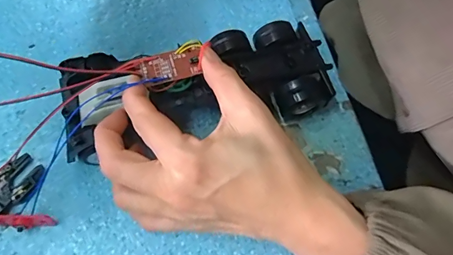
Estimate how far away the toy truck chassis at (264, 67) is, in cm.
27.1
